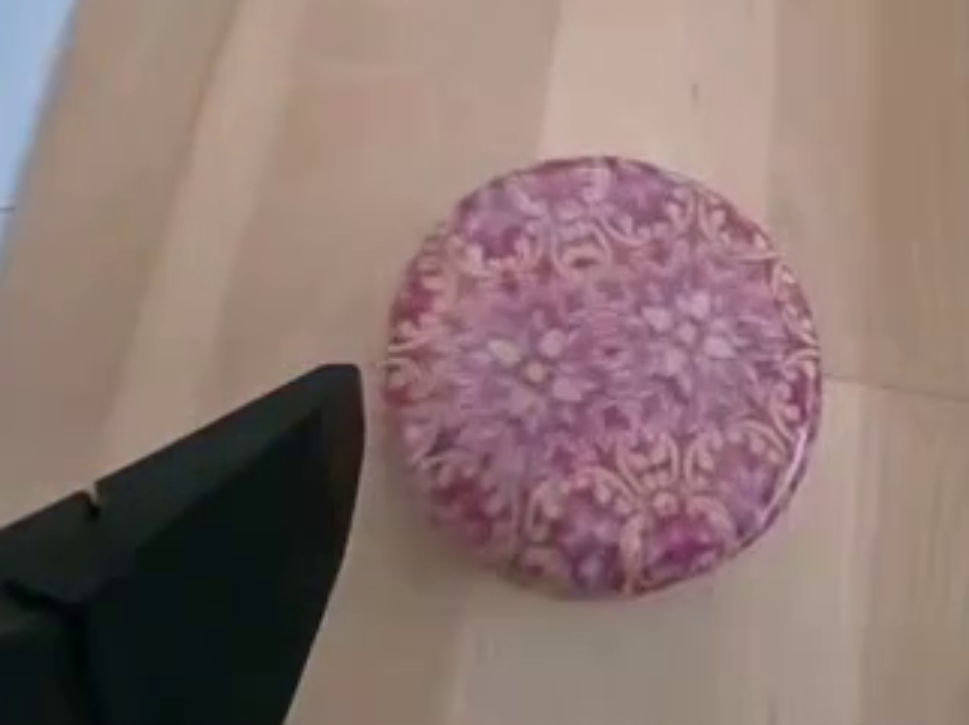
the pink patterned holder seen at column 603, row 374 forward separation from fingertips along the gripper's axis: 26mm.
